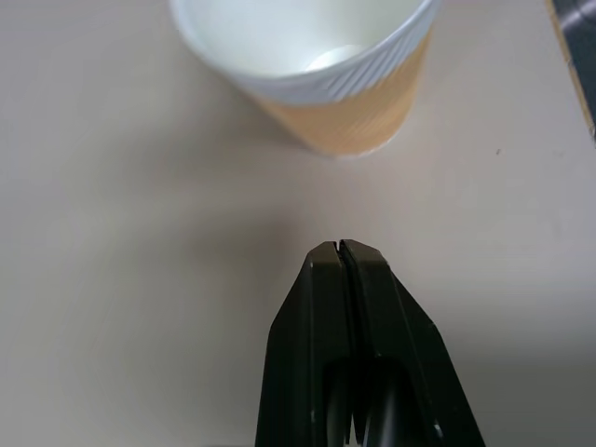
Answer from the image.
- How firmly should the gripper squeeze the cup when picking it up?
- Gently, so it doesn't get crushed.
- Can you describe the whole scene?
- A cup with a white ridged upper band and an orange-tan lower part sits on a light greyish surface, slightly out of focus. The black jaws of a gripper reach in from the bottom of the view, with their tips together. An edge of the surface and a darker area beyond it show in the top right corner.
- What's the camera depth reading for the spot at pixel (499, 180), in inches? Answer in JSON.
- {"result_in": 5.8}
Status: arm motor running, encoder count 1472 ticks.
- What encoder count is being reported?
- 1472 ticks
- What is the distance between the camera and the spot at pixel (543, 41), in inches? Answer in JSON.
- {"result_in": 5.9}
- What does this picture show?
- A closed black gripper points toward a white and orange-tan cup on a pale surface.
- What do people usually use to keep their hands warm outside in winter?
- Gloves or mittens
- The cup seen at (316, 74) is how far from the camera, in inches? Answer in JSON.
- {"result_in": 3.4}
